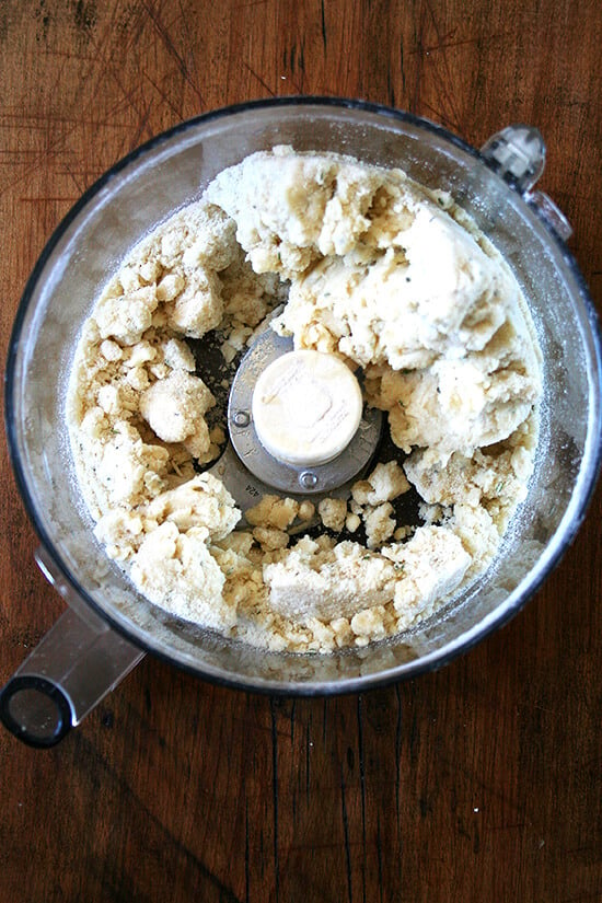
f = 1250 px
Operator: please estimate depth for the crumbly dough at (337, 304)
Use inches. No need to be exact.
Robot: 17
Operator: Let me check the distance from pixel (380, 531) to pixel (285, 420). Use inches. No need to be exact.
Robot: 2
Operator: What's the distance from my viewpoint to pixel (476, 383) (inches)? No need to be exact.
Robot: 16
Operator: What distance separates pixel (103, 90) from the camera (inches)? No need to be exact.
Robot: 17
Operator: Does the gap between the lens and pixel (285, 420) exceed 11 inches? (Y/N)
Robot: Y
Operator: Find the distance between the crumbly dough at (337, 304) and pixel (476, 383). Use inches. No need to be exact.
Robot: 2
